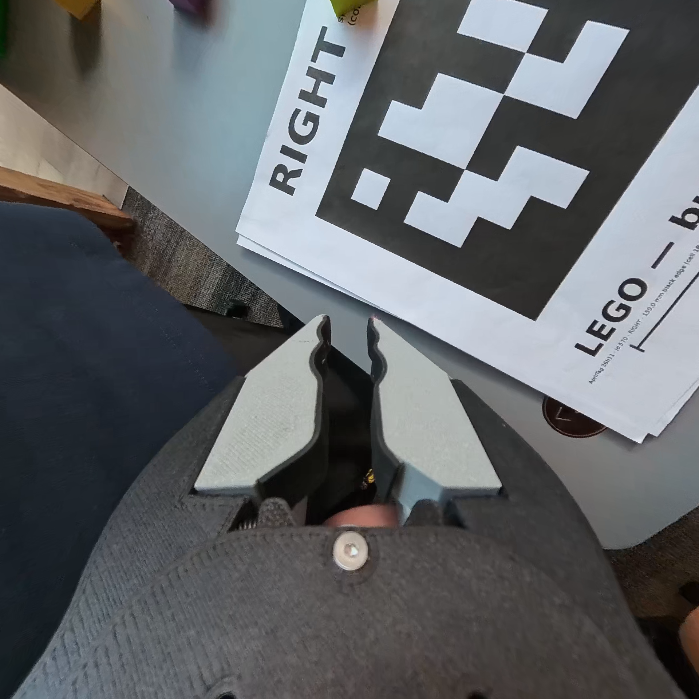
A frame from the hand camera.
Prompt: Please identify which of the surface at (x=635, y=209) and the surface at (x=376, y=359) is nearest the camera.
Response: the surface at (x=376, y=359)

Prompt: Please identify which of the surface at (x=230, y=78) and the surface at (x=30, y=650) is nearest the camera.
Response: the surface at (x=30, y=650)

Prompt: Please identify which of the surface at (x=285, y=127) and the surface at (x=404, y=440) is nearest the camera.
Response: the surface at (x=404, y=440)

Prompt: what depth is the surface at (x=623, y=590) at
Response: 81.3 cm

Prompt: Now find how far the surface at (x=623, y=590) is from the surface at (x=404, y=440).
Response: 123.2 cm

